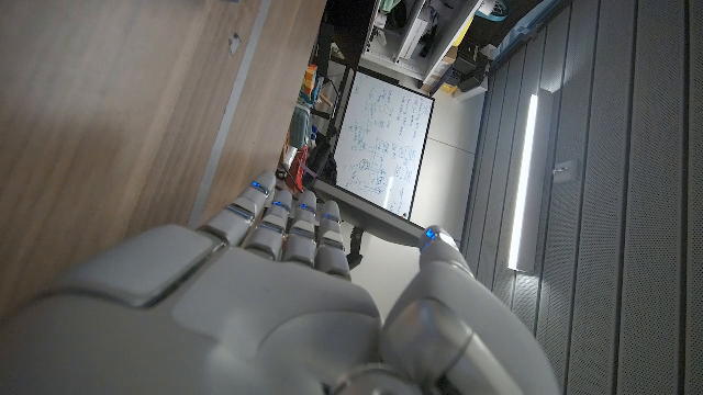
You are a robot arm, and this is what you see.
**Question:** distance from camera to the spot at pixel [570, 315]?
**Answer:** 1.32 m

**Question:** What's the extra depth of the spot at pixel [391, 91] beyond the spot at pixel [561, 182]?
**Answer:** 0.65 m

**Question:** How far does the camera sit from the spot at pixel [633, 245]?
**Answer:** 1.15 m

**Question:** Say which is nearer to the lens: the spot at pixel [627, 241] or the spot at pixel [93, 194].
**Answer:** the spot at pixel [93, 194]

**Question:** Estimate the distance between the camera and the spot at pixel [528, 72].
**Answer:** 2.09 m

